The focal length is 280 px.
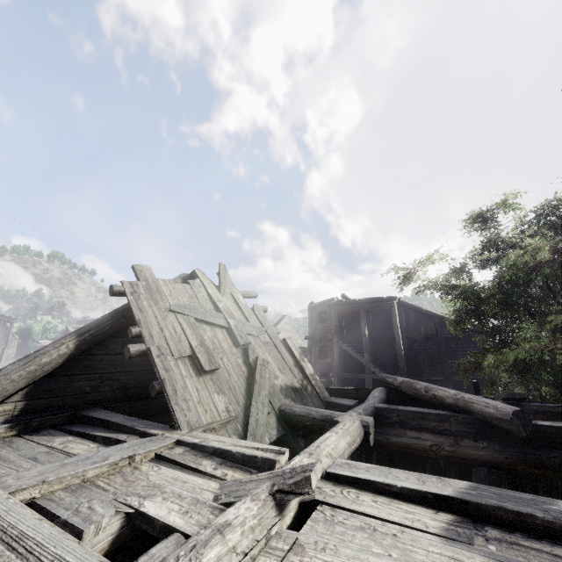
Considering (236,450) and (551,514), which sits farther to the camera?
(236,450)

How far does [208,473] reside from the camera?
10.1 feet

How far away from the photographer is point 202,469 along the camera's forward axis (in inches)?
125

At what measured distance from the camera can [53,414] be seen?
15.6ft

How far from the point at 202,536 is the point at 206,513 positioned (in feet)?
2.51

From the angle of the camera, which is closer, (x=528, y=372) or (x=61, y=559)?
(x=61, y=559)

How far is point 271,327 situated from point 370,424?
3.59m

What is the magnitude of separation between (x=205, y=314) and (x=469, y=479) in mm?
8024

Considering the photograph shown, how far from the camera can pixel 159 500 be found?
251 cm

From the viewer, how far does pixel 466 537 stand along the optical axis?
2.02 m

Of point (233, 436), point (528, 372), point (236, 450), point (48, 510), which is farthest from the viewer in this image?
point (528, 372)

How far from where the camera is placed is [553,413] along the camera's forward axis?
22.4 feet

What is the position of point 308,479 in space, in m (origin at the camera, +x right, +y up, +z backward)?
(0.23, -1.63, -2.31)

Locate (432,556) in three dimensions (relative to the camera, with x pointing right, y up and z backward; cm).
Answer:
(99, -180, -184)

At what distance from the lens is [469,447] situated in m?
5.42

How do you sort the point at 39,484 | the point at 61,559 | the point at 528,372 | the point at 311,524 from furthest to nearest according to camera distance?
the point at 528,372, the point at 39,484, the point at 311,524, the point at 61,559

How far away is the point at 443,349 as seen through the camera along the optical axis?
65.5ft

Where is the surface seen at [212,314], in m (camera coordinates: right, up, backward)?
(-1.59, -0.78, -6.48)

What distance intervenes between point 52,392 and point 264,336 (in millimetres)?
4281

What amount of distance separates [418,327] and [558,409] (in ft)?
49.3

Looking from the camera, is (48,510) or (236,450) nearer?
(48,510)

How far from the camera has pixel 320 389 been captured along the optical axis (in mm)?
6980

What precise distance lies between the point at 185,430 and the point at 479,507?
3.64 m
